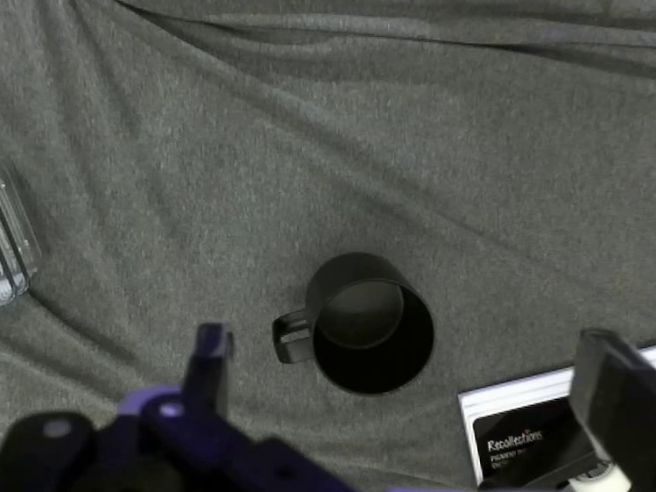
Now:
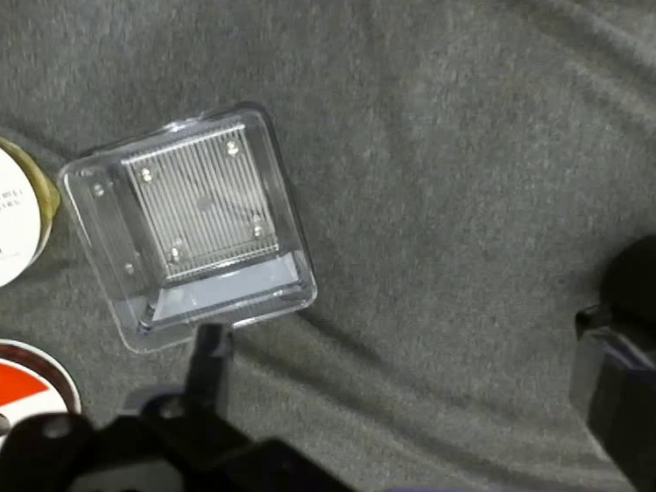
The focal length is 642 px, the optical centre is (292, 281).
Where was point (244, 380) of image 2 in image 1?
[28, 377]
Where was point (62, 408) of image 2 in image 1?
out of view
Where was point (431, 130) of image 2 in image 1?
[156, 172]
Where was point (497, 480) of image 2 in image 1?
hidden
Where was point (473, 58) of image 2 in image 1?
[182, 117]
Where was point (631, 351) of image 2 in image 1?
on the gripper
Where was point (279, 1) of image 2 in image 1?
[26, 75]
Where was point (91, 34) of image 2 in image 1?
out of view
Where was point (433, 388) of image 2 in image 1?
hidden
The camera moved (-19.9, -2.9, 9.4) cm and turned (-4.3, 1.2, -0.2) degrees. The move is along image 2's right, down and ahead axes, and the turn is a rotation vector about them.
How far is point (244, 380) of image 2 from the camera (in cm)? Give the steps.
Match in image 1: (28, 377)
Lens distortion: small
Without the rotation = (28, 377) rotated by (4.3, -1.2, 0.2) degrees = (14, 328)
Shift in x = 14 - 244 = -230 px
Pixels from centre = 14 - 292 = -278 px
Depth = (focal length * move right - pixels from centre * move ahead) / shift = (642 * (-19.9) - (-278) * 9.4) / (-230) = (-12775.8 - (-2613.2)) / (-230) = -10162.6 / (-230) = 44.2 cm
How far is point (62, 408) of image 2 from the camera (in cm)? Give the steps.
Match in image 1: out of view, so can't triangulate
Depth by eye: about 41.6 cm
